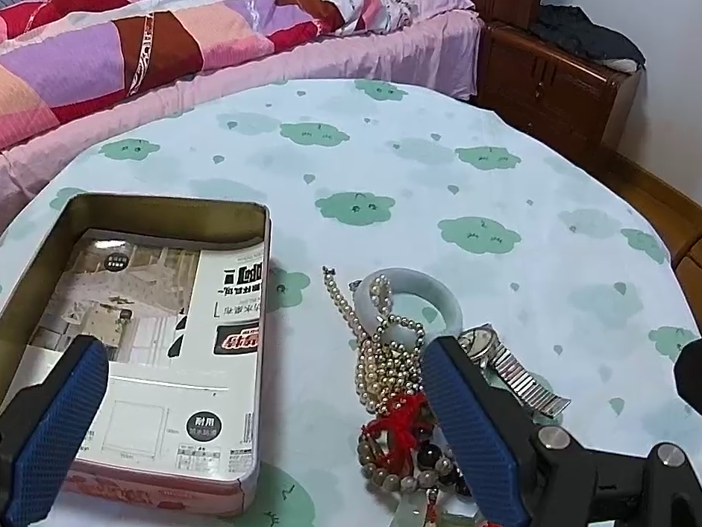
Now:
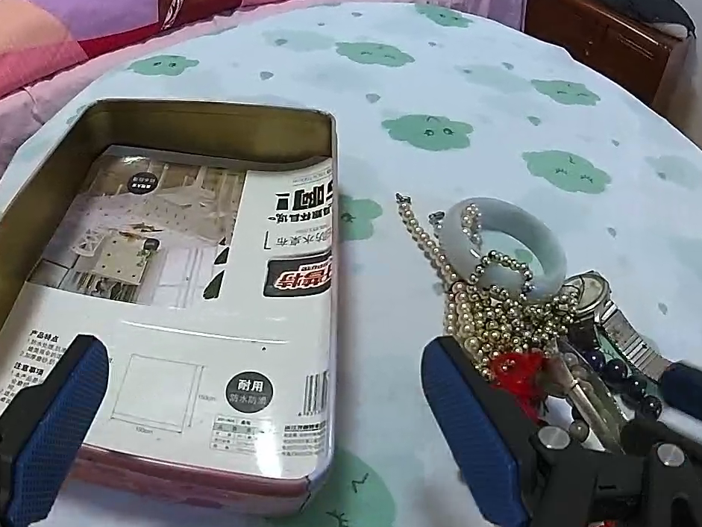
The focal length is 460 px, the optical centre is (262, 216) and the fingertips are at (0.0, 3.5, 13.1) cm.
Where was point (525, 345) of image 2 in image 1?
[415, 388]
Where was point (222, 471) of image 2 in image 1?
[187, 477]
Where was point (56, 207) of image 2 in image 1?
[47, 282]
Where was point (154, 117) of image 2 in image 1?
[124, 206]
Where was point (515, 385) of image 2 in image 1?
[403, 419]
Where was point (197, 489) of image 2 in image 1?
[168, 492]
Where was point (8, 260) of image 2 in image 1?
[13, 326]
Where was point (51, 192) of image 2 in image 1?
[44, 271]
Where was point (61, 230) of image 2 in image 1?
[53, 302]
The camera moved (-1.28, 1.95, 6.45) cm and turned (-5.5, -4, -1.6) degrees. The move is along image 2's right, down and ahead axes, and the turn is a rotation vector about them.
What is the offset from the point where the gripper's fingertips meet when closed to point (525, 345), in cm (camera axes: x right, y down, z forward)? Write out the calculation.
Same point in image 1: (415, 388)
Lens distortion: too large to triangulate
Estimated depth ≈ 17.3 cm
Right of the camera ≈ 11.6 cm
Down from the camera ≈ 5.7 cm
Offset = (right, down, depth) − fingertips = (11.6, 5.7, 17.3) − (0.0, 3.5, 13.1) = (11.6, 2.2, 4.2) cm
Would closing now pinch that exact spot? no
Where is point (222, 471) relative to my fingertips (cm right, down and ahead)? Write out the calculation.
Same point in image 1: (187, 477)
Lens distortion: too large to triangulate
Estimated depth ≈ 11.2 cm
Right of the camera ≈ -1.1 cm
Down from the camera ≈ 7.0 cm
Offset = (right, down, depth) − fingertips = (-1.1, 7.0, 11.2) − (0.0, 3.5, 13.1) = (-1.1, 3.5, -1.9) cm
Would closing now pinch that exact spot? no
